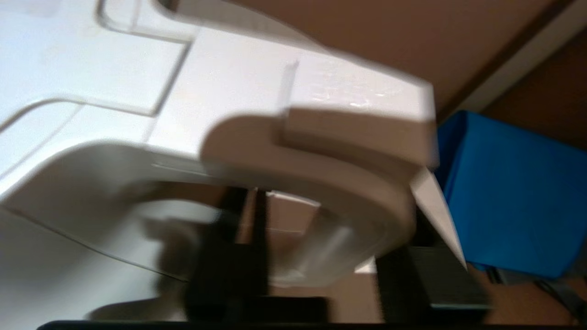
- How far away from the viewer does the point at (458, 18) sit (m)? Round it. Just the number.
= 0.40
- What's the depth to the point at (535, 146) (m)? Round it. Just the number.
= 0.48
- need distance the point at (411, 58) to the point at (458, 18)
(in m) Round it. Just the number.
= 0.09
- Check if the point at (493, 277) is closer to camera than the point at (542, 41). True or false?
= false
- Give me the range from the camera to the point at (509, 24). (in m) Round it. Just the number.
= 0.41
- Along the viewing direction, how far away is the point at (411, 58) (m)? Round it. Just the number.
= 0.47
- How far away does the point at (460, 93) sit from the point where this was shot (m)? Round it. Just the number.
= 0.55
